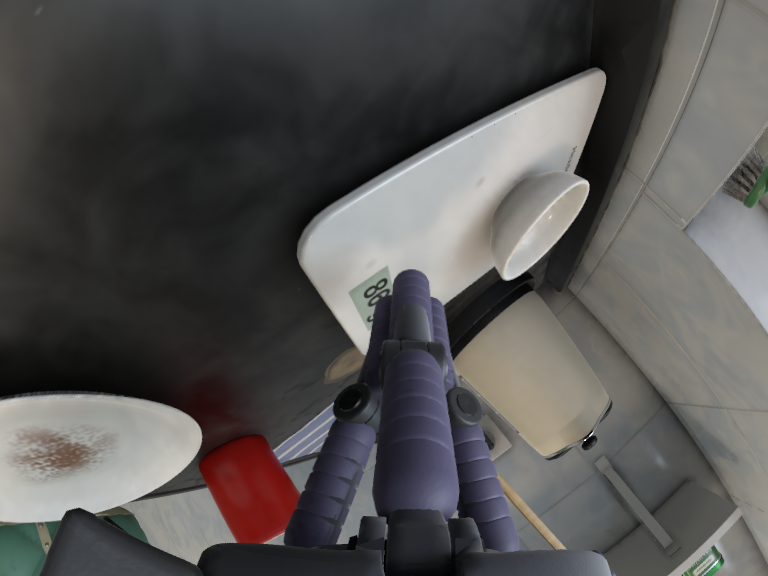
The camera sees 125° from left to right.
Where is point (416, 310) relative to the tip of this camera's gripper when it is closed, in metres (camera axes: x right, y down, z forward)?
(0.000, -0.003, -0.024)

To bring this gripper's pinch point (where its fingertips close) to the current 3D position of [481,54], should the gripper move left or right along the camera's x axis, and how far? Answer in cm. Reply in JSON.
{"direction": "right", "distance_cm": 3.2}

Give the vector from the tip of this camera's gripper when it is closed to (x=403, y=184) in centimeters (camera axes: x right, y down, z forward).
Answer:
(-0.2, -5.1, 0.5)

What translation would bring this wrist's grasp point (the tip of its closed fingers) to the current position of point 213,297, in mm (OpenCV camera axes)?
(-84, -6, 11)

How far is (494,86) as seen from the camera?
0.145 meters

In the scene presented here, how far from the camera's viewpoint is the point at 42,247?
0.071 meters

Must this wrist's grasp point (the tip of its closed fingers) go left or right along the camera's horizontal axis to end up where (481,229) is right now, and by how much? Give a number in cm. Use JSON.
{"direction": "right", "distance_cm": 5.2}

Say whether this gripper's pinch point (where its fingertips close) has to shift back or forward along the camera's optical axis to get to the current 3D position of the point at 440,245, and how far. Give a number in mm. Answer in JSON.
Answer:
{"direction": "forward", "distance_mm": 66}

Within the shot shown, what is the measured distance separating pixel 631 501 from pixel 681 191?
55.7cm

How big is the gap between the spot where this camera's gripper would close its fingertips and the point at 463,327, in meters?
0.283

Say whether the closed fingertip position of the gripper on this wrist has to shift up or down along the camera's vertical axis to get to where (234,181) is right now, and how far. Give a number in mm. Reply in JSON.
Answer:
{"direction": "up", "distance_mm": 46}

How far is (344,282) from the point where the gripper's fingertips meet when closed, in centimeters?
4.6

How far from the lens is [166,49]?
62mm

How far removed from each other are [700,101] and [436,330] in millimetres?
219

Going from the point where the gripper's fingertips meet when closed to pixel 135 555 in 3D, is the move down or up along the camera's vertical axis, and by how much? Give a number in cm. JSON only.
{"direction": "down", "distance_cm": 2.4}

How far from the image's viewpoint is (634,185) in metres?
0.256

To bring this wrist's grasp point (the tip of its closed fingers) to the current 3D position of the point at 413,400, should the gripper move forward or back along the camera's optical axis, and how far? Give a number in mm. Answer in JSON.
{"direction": "back", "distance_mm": 68}

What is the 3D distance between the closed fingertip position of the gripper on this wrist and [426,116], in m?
0.085

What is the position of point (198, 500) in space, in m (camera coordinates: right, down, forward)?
(-0.551, 0.631, 0.808)

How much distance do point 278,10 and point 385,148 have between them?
0.249ft
